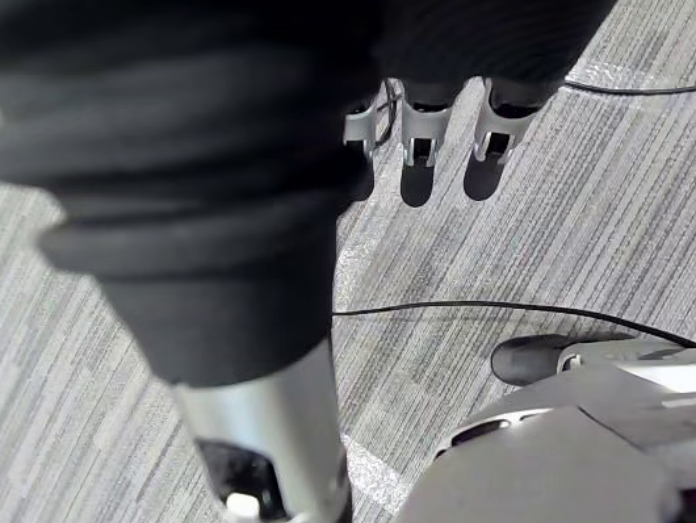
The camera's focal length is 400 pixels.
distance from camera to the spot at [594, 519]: 4 inches
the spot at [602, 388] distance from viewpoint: 8 inches
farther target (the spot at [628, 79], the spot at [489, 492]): the spot at [628, 79]
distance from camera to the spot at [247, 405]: 3 inches
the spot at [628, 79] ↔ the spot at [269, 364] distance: 27 inches
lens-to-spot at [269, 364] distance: 3 inches
